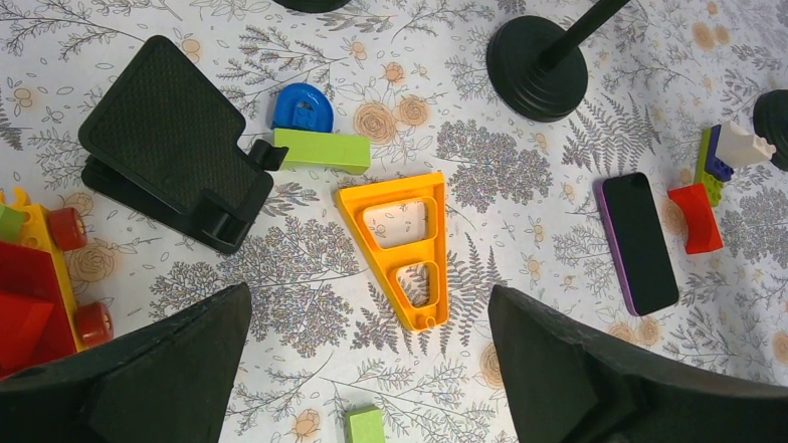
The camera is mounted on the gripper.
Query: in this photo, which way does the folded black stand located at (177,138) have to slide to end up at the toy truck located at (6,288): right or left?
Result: left
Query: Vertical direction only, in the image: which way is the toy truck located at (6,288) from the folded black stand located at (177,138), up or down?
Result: down
